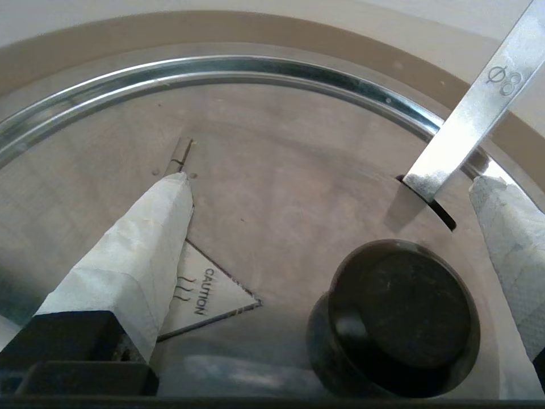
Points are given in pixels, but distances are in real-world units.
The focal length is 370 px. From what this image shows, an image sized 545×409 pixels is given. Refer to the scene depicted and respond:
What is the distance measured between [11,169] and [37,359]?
0.091 m

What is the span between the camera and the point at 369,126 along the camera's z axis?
168 millimetres

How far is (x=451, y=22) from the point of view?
254 mm

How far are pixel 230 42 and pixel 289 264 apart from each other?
0.121 m

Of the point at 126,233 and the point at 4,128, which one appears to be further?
the point at 4,128

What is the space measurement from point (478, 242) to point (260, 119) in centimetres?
10.4

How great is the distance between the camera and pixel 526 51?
0.113m

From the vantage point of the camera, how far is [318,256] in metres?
0.128

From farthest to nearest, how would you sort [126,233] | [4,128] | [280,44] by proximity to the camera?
1. [280,44]
2. [4,128]
3. [126,233]

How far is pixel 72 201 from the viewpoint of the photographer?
0.428 feet

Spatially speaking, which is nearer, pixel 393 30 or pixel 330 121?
pixel 330 121

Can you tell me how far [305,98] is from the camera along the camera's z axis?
175 millimetres

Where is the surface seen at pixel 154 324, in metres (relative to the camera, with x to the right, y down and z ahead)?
(-0.029, 0.030, 0.093)

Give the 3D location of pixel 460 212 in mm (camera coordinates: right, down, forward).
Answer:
(78, 3, 147)

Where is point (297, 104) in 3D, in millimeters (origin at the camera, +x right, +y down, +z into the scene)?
(12, -47, 172)

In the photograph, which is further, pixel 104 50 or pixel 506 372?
pixel 104 50

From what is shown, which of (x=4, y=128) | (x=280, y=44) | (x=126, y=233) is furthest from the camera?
(x=280, y=44)

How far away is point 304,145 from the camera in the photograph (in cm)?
15.7

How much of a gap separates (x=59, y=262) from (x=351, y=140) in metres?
0.119

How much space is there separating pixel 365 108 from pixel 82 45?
13.3cm

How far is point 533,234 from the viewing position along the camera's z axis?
89 mm

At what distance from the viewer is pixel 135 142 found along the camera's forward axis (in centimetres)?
14.7

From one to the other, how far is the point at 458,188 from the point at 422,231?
0.032 meters
